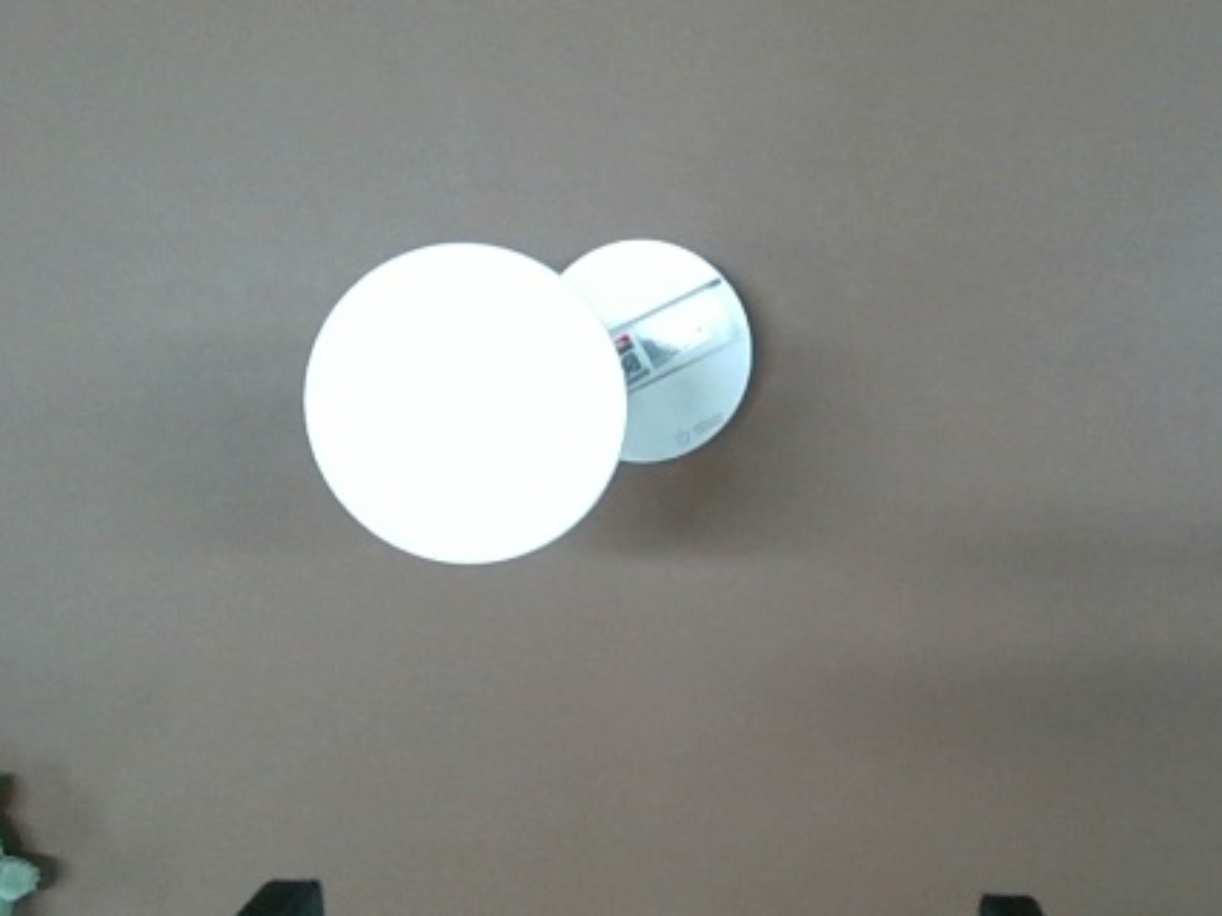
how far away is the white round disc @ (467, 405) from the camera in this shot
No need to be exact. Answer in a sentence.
I'd estimate 41 cm.

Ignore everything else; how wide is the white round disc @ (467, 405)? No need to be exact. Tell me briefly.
12 cm

